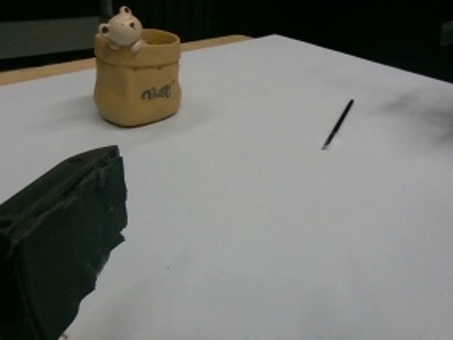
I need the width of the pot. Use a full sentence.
The width across the pot works out to 7.3 centimetres.
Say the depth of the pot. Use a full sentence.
The camera's distance to the pot comes out to 31.4 centimetres.
